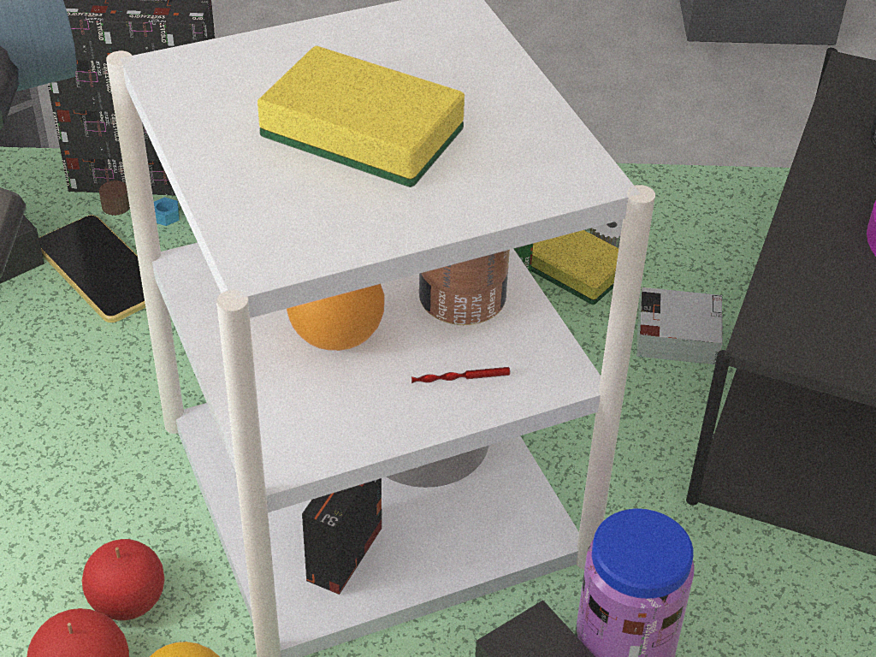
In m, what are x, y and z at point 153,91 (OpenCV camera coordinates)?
(-0.192, -0.160, 1.002)

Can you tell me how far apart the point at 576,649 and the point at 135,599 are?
331mm

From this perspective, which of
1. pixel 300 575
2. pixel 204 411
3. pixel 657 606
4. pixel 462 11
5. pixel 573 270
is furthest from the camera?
pixel 573 270

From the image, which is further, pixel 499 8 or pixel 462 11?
pixel 499 8

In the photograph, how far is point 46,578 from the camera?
1.17 meters

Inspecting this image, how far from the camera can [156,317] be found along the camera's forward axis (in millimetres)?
1190

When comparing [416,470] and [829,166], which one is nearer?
[416,470]

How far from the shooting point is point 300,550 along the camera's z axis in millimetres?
1177

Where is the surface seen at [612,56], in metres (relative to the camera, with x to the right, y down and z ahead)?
(0.336, -0.524, 2.866)

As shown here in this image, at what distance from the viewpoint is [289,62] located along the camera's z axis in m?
1.03

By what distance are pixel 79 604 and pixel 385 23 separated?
1.656 feet

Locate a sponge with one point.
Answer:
[577,264]

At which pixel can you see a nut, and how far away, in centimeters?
[168, 210], 149.9 centimeters

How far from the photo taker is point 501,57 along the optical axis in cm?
103.9

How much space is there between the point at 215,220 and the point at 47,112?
1.91 metres

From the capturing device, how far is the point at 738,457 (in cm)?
126.7

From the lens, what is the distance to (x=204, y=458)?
1.24 m

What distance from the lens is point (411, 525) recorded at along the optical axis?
47.15 inches

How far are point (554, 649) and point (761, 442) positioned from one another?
1.046 ft
